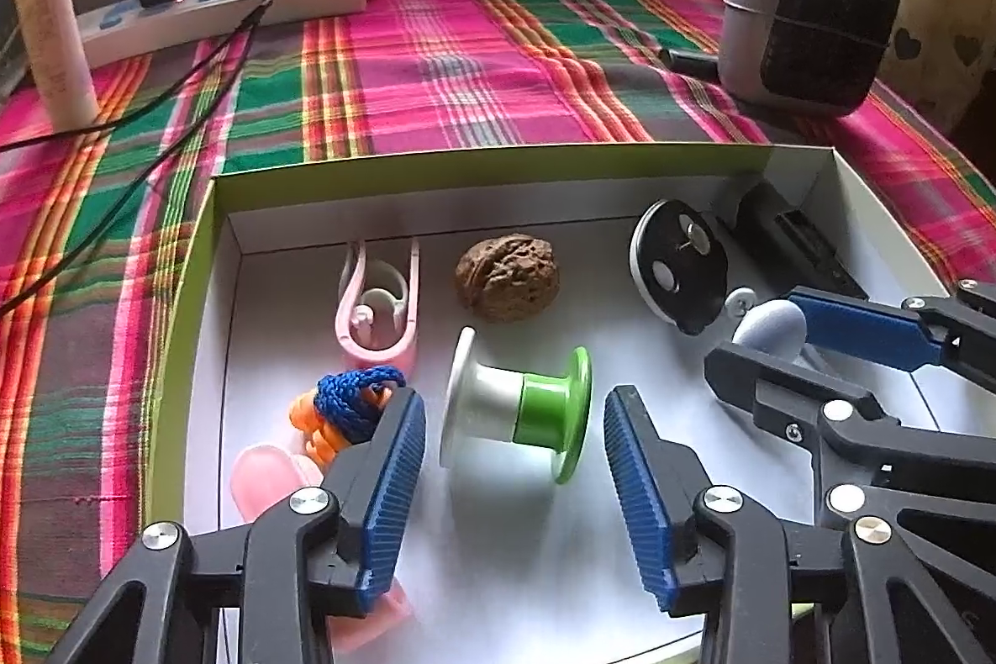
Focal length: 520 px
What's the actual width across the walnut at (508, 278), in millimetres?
29 mm

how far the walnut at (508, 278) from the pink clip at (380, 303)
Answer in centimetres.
3.6 cm

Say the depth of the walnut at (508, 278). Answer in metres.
0.138 m

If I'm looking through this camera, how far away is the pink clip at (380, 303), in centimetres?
13.9 cm

